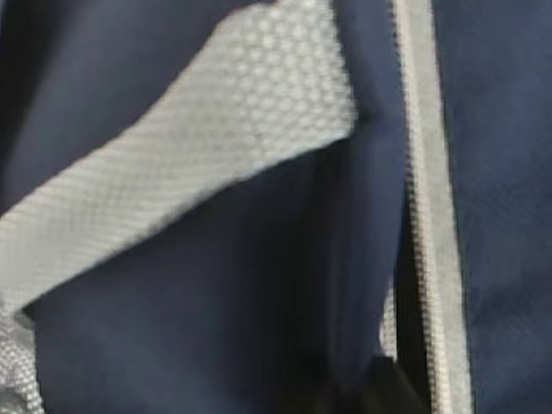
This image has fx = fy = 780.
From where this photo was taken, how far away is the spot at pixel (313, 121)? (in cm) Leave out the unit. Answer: 10.1
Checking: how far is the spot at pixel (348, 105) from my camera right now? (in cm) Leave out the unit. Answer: 10.0
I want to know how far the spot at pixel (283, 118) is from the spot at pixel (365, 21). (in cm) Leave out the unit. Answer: 1.6
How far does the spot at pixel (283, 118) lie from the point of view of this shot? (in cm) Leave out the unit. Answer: 10.1
